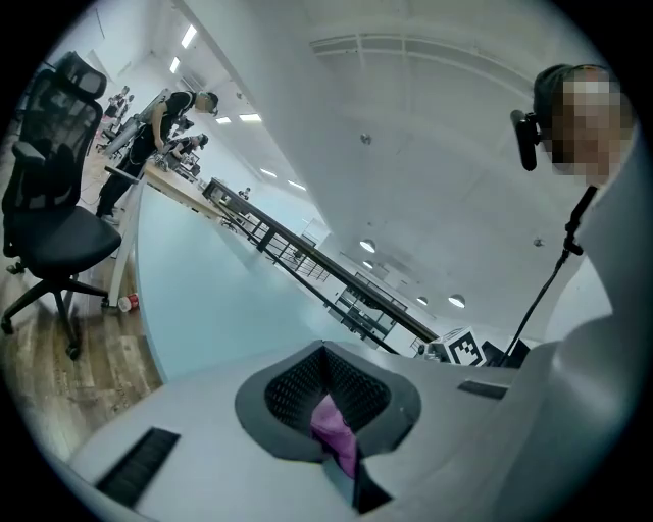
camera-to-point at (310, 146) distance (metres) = 2.55
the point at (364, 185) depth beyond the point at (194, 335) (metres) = 3.46
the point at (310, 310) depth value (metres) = 0.73
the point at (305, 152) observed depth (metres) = 2.62
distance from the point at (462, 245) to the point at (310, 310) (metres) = 4.22
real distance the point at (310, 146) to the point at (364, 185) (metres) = 1.70
